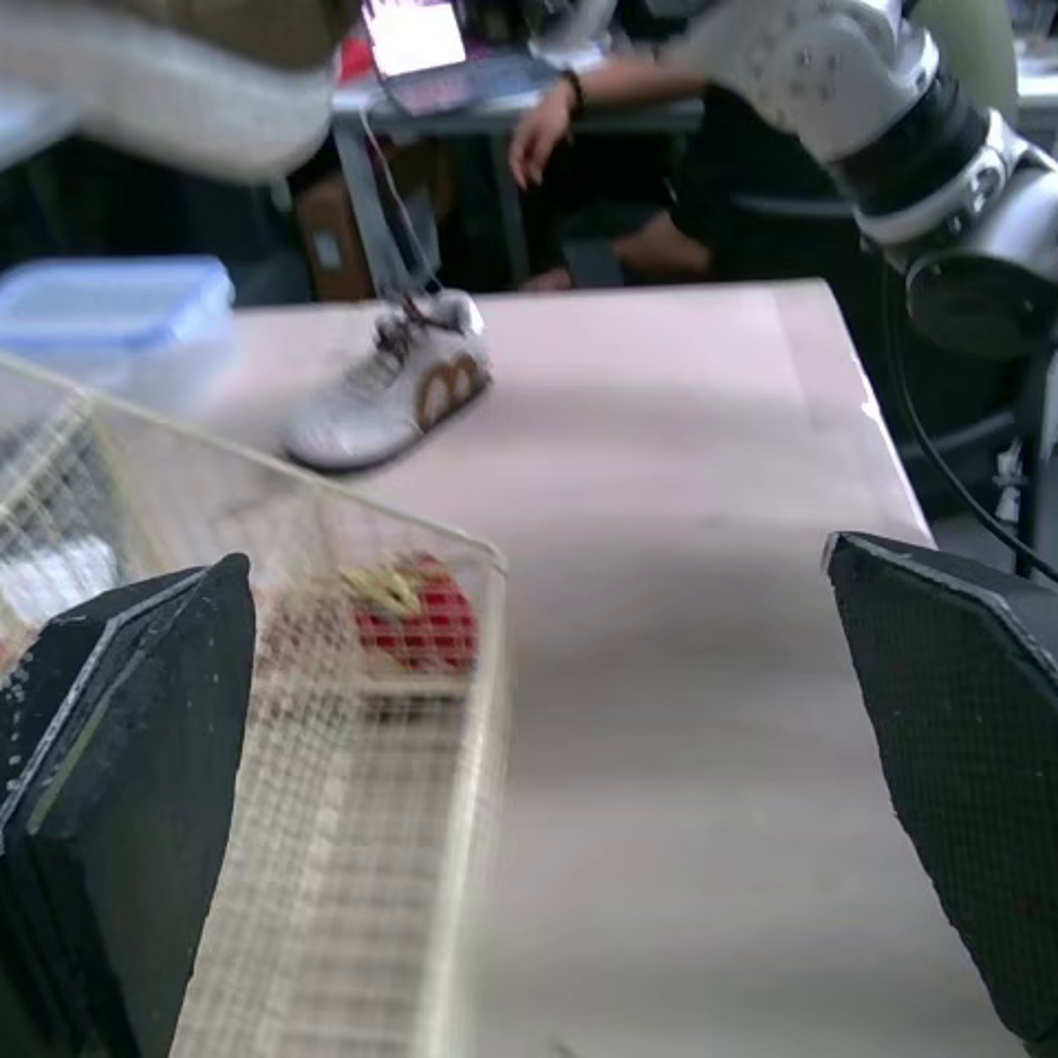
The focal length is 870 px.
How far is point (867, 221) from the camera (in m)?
0.358
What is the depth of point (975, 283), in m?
0.343
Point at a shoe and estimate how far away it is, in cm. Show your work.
Position in the image: (426, 369)
Endpoints: (366, 360), (424, 436)
Apparent span = √((424 − 366)² + (436 − 360)²) = 96 px
True span ≈ 6.1 cm
Depth = focal length × true span ÷ apparent span = 870 × 6.1 ÷ 96 = 55.3 cm
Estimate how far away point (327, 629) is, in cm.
37.5
